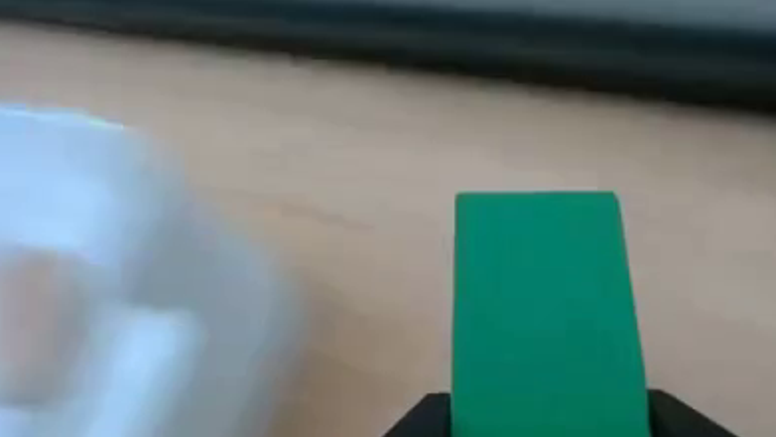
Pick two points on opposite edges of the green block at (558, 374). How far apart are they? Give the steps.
Real span ≈ 2.9 cm
Endpoints: (453, 374), (644, 374)
Span in the image = 644 − 453 = 191 px
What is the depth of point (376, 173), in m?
0.23
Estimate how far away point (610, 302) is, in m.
0.10
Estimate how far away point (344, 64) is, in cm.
24.9
